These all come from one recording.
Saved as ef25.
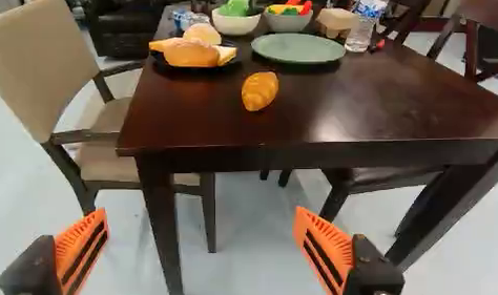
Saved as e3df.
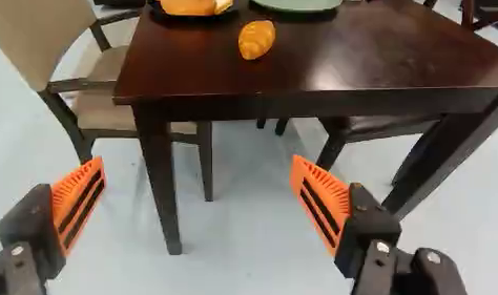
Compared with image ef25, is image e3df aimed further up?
no

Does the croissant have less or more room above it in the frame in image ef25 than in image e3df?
more

